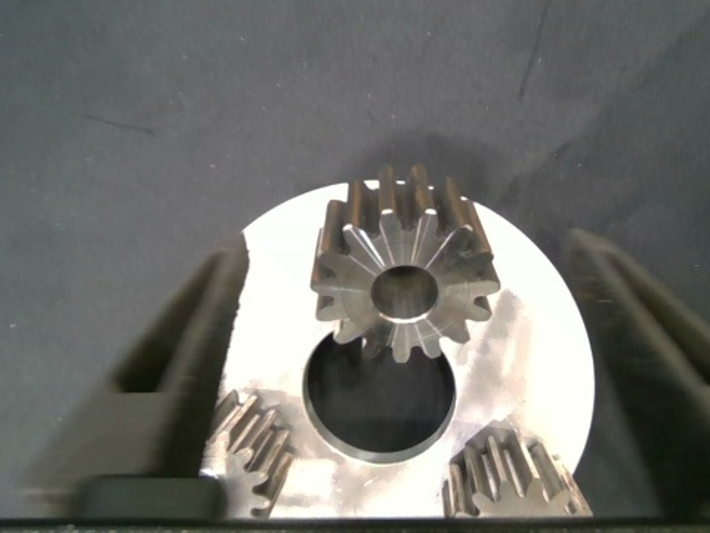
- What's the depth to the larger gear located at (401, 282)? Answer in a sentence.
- The distance from the camera to the larger gear located at (401, 282) comes out to 11.5 cm.
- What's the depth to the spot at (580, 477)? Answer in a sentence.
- The distance from the camera to the spot at (580, 477) comes out to 16.2 cm.
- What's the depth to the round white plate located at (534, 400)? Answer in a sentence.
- The distance from the camera to the round white plate located at (534, 400) comes out to 15.0 cm.
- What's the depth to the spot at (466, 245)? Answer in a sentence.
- The distance from the camera to the spot at (466, 245) comes out to 10.7 cm.
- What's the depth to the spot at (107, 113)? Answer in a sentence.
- The distance from the camera to the spot at (107, 113) comes out to 16.4 cm.
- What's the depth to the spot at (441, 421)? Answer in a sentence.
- The distance from the camera to the spot at (441, 421) comes out to 16.4 cm.
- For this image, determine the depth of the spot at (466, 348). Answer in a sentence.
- The spot at (466, 348) appears at a camera distance of 14.9 cm.
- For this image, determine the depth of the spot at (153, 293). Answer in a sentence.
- From the viewpoint of this photo, the spot at (153, 293) is 17.1 cm away.
